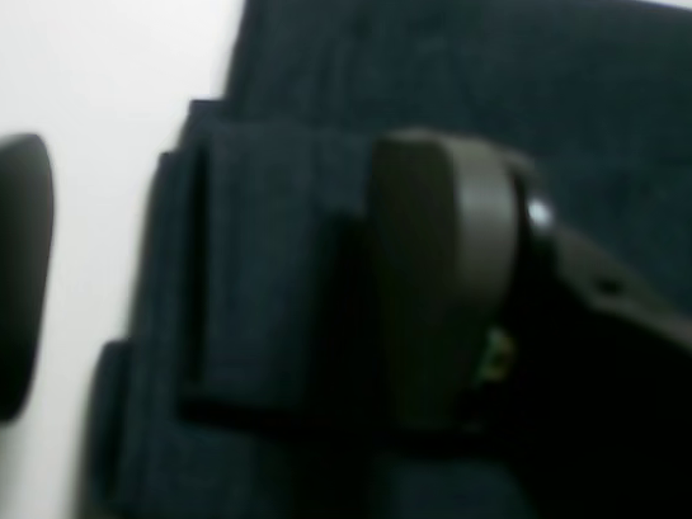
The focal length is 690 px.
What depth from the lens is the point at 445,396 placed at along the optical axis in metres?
0.092

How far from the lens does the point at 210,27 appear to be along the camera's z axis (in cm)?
14.9

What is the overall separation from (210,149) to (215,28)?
0.037 metres

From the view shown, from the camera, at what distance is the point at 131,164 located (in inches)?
5.76

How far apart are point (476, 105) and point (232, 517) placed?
99 millimetres

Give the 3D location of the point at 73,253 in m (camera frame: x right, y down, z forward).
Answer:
(-0.060, -0.001, 0.144)

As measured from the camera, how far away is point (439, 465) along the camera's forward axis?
14.8 centimetres

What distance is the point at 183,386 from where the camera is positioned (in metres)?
0.125

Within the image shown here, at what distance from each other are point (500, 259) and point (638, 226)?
0.281 feet

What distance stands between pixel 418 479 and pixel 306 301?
4.6 cm

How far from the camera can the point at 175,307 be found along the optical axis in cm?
13.2

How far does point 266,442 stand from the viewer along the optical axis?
0.133m

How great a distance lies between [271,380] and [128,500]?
3.4cm

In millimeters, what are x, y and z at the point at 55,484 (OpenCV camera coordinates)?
(-64, 49, 144)

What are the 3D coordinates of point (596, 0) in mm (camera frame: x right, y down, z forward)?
(53, -56, 158)

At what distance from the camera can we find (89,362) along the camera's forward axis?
0.145m

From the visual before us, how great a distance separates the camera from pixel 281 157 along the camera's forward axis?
0.132 meters

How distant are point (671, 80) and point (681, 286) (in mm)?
44
